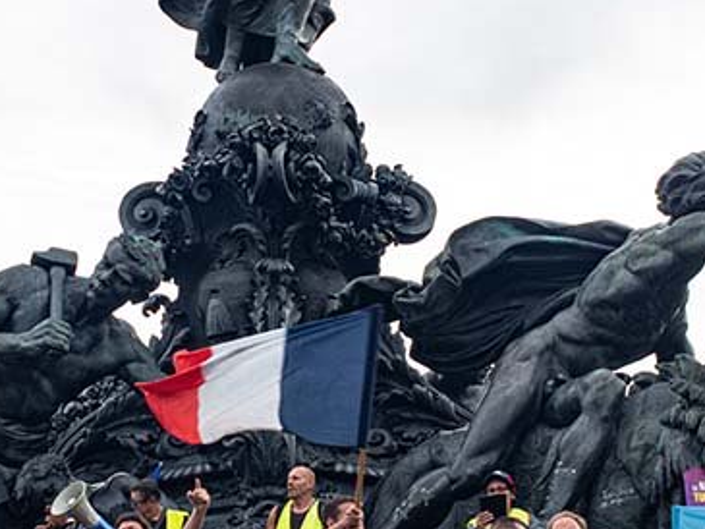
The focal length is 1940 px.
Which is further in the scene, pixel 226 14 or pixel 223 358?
pixel 226 14

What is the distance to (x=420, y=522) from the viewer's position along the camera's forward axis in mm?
13073

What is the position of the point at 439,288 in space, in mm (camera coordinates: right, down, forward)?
(647, 178, 14569)

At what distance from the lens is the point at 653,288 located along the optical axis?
43.2 feet

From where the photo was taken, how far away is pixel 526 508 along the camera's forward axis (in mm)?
12625

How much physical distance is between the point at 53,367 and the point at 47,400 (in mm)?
290

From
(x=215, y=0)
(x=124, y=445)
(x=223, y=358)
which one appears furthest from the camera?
(x=215, y=0)

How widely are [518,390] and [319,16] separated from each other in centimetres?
542

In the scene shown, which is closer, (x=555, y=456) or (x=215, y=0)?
(x=555, y=456)

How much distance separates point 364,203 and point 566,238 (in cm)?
175

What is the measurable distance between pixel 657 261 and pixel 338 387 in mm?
3049

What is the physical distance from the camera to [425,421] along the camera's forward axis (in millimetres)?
14455

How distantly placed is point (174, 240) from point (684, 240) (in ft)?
13.9

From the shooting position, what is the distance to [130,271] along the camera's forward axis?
45.9ft

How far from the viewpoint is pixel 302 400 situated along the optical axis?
1120cm

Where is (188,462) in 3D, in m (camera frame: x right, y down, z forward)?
(-1.18, 1.42, 14.04)

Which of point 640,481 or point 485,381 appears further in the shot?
point 485,381

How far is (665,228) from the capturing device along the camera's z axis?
13.2 m

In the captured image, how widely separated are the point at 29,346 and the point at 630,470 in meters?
4.39

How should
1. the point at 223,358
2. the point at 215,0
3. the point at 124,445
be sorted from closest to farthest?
the point at 223,358 → the point at 124,445 → the point at 215,0

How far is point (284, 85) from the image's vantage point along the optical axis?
1574 cm

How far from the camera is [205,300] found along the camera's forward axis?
15.1 meters

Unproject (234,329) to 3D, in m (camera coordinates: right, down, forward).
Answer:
(-0.90, 0.49, 14.82)
